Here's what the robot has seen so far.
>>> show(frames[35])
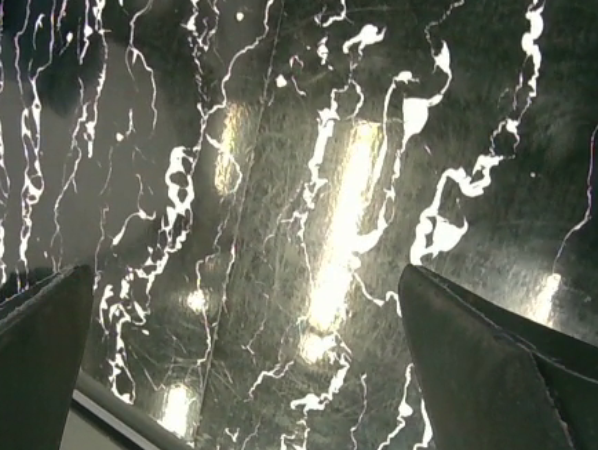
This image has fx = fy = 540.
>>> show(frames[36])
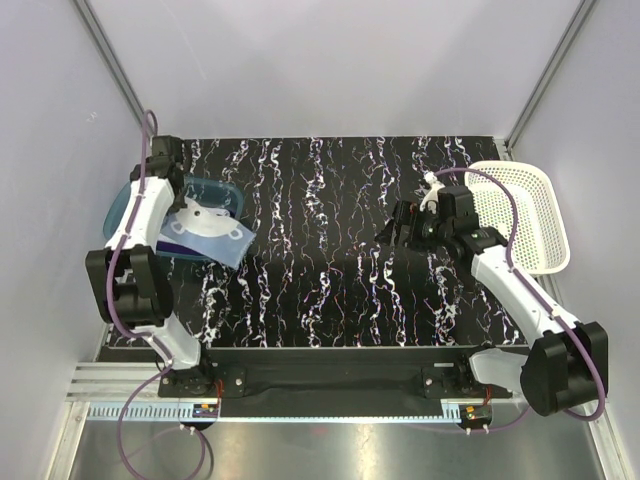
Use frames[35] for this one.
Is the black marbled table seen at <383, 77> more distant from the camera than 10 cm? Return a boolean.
true
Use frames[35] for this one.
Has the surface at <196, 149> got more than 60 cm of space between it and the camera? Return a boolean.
false
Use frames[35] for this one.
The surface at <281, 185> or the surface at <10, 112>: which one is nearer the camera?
the surface at <281, 185>
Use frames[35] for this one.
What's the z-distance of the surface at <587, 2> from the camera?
23.5 cm
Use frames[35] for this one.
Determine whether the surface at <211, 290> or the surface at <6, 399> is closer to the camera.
the surface at <6, 399>
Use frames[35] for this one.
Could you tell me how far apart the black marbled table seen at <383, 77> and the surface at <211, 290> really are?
17.2 cm
